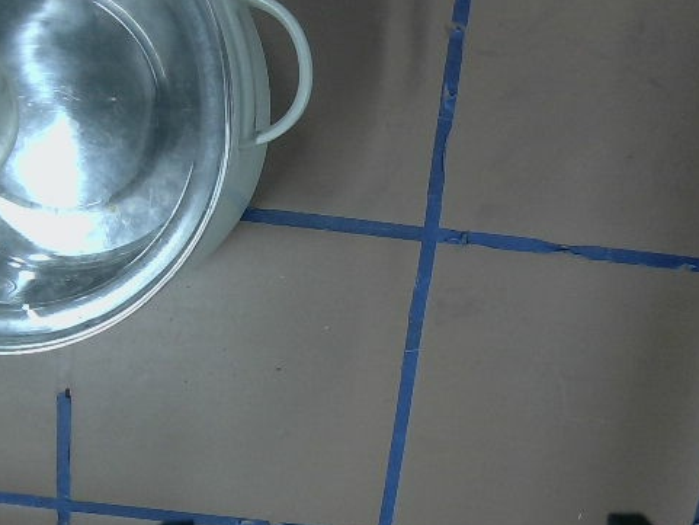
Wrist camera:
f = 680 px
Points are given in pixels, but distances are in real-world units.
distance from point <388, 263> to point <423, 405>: 10.8cm.
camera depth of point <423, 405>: 48.5cm.
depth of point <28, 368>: 48.2cm.
